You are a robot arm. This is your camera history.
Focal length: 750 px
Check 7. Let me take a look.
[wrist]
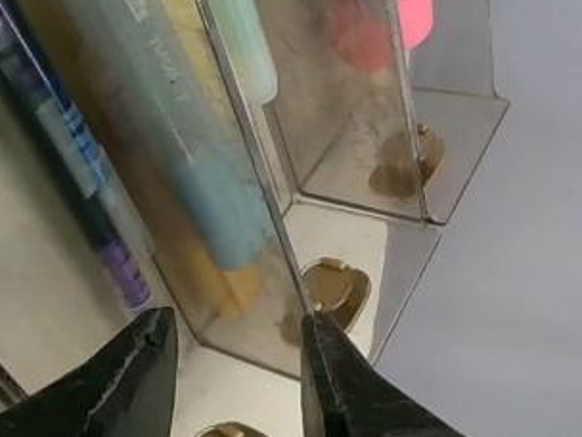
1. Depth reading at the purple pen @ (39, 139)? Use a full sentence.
The estimated depth of the purple pen @ (39, 139) from the camera is 19.3 cm.
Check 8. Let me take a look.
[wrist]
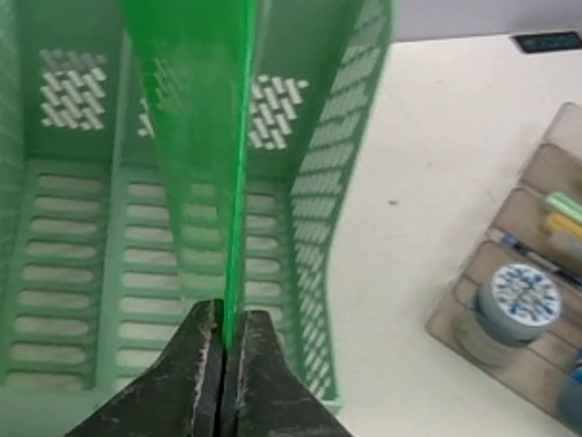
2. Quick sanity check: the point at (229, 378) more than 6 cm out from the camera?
Yes.
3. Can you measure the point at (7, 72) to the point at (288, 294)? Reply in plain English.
Straight-line distance, the point at (7, 72) to the point at (288, 294): 28.7 cm.
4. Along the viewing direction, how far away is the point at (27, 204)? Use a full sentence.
The camera is separated from the point at (27, 204) by 63.3 cm.
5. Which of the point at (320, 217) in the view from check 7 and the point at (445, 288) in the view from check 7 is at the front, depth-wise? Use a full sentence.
Weighing the point at (320, 217) in the view from check 7 against the point at (445, 288) in the view from check 7 for camera distance, the nearer is the point at (320, 217) in the view from check 7.
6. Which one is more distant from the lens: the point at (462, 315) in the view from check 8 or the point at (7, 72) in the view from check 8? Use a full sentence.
From the camera's viewpoint, the farther of the point at (462, 315) in the view from check 8 and the point at (7, 72) in the view from check 8 is the point at (462, 315) in the view from check 8.
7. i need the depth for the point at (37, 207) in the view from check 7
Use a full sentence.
Measured from the camera, the point at (37, 207) in the view from check 7 is 20.2 cm away.
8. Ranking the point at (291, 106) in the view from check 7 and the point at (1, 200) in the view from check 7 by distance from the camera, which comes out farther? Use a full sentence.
Of the pair the point at (291, 106) in the view from check 7 and the point at (1, 200) in the view from check 7, the one farther out is the point at (291, 106) in the view from check 7.
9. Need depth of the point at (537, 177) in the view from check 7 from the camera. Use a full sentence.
The picture puts the point at (537, 177) in the view from check 7 at a depth of 44.3 cm.
